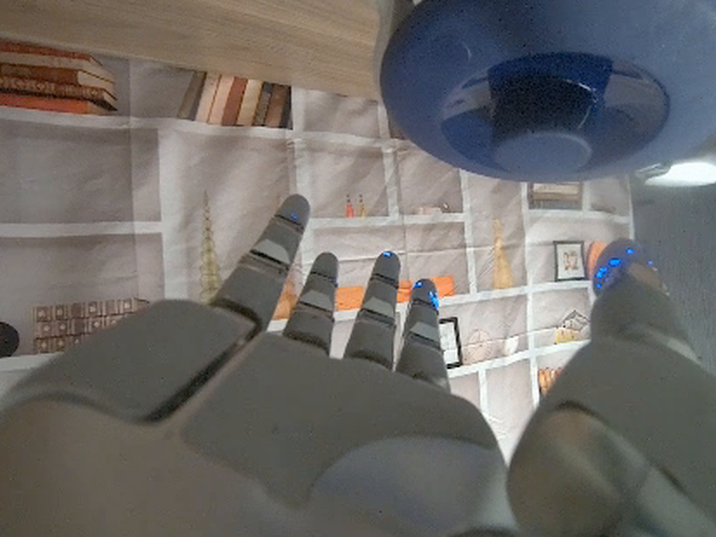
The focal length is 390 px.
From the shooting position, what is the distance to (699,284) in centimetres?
158.9

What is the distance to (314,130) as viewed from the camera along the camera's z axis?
0.736m

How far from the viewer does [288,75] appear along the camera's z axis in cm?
68.4

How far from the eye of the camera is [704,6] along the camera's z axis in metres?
0.101

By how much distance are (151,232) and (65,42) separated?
0.259m

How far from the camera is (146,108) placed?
2.110ft

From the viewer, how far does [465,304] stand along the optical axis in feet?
2.630

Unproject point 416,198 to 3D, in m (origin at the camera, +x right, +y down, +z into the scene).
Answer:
(0.126, -0.134, 0.786)

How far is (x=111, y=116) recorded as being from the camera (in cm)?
62.9

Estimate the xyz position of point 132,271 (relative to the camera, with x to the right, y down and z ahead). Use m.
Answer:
(-0.330, 0.003, 0.625)

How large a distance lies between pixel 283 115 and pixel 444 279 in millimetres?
424

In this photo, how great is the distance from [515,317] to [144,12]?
807mm

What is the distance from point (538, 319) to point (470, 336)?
0.189m

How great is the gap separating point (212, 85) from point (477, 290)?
610 mm

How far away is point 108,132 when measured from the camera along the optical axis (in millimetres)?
627

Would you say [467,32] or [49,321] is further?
[49,321]

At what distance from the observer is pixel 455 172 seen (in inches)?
31.99

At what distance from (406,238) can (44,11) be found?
0.589 m

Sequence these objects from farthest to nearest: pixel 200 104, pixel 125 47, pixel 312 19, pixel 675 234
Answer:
pixel 675 234, pixel 200 104, pixel 125 47, pixel 312 19

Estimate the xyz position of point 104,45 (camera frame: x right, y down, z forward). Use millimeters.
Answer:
(-353, -292, 597)

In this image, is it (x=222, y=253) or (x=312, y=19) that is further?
(x=222, y=253)

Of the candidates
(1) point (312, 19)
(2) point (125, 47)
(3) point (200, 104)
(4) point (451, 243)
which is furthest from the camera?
(4) point (451, 243)

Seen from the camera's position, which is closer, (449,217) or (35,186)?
(35,186)
